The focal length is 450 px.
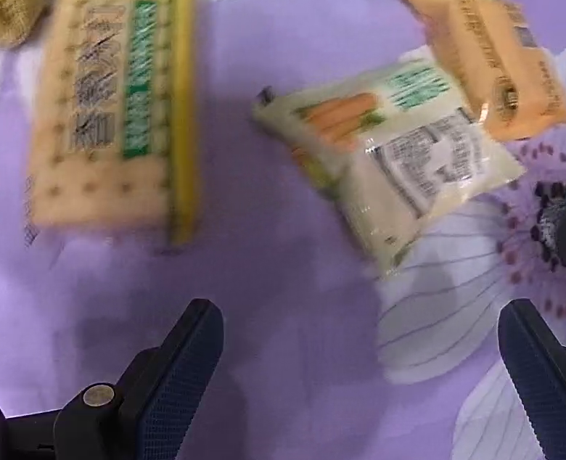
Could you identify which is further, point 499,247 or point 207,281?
point 499,247

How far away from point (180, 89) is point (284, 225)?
0.06m

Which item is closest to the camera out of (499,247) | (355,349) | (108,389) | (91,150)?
(108,389)

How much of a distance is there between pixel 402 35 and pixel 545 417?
18.3 centimetres

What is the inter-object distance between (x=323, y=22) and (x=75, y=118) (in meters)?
0.12

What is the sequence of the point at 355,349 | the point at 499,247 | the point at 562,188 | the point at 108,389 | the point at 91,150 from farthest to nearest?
1. the point at 562,188
2. the point at 499,247
3. the point at 355,349
4. the point at 91,150
5. the point at 108,389

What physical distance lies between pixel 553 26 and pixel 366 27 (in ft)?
0.54

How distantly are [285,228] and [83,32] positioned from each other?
9.9cm

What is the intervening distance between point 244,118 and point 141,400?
0.364ft

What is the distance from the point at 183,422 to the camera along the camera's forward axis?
0.09m

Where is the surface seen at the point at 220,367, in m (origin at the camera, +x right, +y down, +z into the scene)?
(-0.020, 0.043, 0.135)

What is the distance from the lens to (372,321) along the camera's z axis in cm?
15.4

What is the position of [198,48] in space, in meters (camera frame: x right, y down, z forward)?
(-0.035, -0.069, 0.162)

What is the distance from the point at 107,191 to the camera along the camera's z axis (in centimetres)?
12.3

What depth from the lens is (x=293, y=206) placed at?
0.517ft

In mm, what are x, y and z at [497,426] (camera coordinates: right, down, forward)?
(84, 84, 157)

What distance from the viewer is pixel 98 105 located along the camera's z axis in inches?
5.02

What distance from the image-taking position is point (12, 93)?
134 mm

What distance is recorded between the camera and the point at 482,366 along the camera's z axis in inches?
6.37

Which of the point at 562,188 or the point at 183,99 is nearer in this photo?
the point at 183,99

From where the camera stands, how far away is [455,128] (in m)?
0.16

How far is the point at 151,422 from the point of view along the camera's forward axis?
76mm

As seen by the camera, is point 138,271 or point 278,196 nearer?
point 138,271
